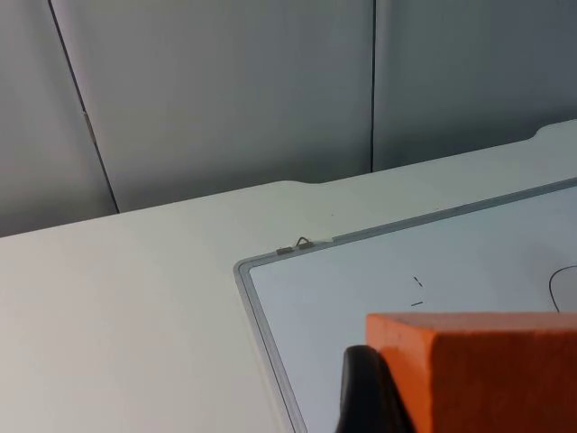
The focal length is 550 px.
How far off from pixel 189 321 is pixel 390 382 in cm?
50.9

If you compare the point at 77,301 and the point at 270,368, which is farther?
the point at 77,301

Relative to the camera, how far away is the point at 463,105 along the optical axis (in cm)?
86.9

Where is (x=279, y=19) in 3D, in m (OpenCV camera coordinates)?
(-0.014, -0.269, 0.722)

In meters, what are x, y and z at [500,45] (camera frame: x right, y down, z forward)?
(0.310, -0.267, 0.823)

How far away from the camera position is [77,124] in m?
0.75

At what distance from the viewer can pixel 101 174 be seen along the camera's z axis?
2.623 feet

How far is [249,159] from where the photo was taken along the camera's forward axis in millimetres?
837

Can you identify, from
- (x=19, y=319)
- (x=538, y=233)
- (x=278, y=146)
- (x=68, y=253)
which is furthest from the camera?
(x=278, y=146)

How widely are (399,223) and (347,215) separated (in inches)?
2.85

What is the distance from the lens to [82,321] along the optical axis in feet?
1.97

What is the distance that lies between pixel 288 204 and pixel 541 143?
40.1 cm

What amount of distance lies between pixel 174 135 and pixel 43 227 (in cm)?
24.3

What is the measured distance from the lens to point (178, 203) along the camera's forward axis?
2.572 ft

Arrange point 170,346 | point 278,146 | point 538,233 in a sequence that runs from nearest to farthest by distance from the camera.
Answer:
point 170,346 < point 538,233 < point 278,146

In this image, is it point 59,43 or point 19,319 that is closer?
point 19,319

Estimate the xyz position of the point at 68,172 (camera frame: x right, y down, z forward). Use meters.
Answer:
(-0.314, -0.076, 0.786)

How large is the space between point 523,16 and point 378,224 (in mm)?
387

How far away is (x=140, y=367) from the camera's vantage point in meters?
0.54

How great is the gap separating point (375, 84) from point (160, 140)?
32.0cm

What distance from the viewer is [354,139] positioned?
85.5 cm

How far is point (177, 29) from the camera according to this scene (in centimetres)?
70.3
